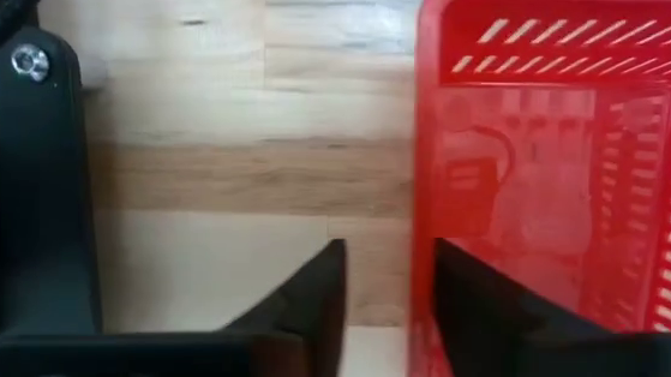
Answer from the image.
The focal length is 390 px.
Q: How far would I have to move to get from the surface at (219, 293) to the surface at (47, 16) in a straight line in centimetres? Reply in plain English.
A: 12.6 centimeters
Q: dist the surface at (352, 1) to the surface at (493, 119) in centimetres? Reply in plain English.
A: Around 6.8 centimeters.
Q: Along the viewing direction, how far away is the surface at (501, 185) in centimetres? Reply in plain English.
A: It's roughly 14.3 centimeters from the lens.
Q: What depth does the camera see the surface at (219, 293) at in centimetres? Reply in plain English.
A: 16.8 centimeters.
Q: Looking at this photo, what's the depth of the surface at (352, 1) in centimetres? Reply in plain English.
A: It's 14.3 centimeters away.
